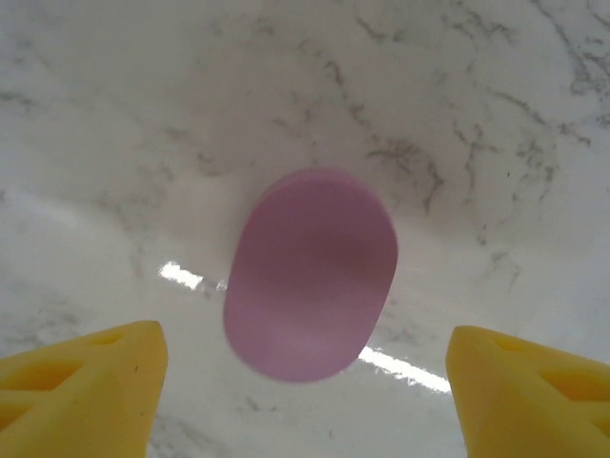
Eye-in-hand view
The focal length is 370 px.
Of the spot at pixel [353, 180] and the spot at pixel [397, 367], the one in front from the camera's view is the spot at pixel [353, 180].
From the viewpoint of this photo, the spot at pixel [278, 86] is 10 centimetres away.
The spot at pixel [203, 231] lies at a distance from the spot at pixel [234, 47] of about 5 centimetres.
